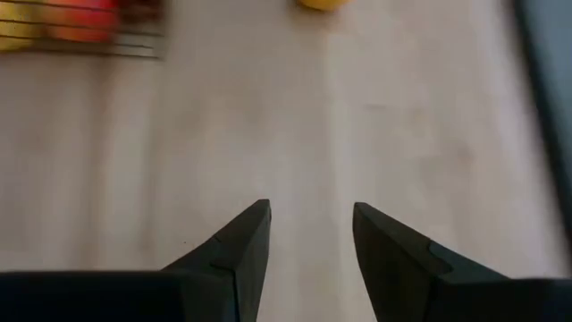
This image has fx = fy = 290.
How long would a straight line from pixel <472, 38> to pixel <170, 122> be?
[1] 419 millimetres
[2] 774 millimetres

1

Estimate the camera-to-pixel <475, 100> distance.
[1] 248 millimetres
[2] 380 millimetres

2

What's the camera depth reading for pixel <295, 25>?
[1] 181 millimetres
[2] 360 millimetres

2

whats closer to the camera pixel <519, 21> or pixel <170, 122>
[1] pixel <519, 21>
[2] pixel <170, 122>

2

